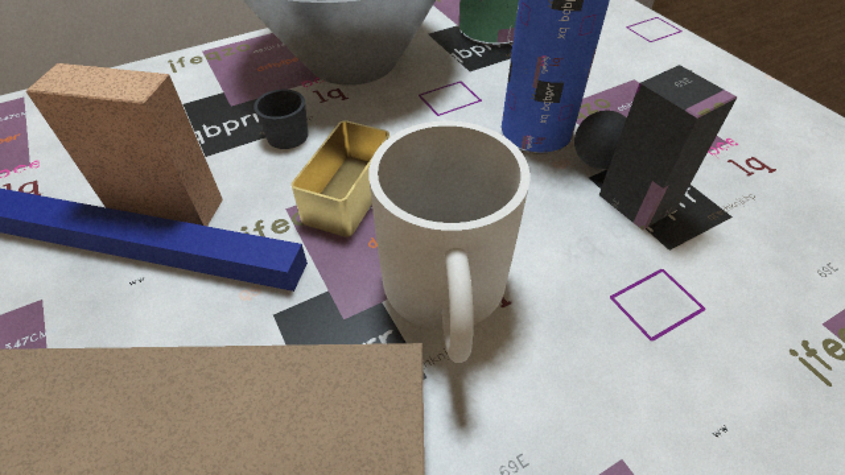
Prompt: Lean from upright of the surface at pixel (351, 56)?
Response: Approx. 30°.

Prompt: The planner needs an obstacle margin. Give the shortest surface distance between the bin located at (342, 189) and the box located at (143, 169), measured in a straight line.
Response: Approx. 57mm.

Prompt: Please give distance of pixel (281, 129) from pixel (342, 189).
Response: Approx. 65mm.

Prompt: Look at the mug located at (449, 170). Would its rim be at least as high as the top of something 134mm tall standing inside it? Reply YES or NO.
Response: NO.

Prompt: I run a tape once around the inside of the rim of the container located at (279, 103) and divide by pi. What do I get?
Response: Approx. 31mm.

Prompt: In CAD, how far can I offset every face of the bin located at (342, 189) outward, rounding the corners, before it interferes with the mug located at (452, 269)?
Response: Approx. 29mm.

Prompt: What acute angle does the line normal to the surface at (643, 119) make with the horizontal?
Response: Approx. 0°.

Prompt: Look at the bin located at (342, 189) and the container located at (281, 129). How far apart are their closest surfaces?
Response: Approx. 35mm.

